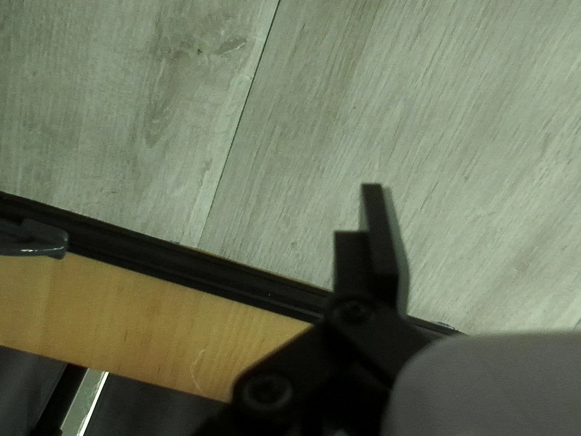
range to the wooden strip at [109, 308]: 18.1 inches.
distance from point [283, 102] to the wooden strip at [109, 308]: 9.0 inches.
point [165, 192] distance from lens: 15.5 inches.
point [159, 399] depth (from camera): 29.1 inches.
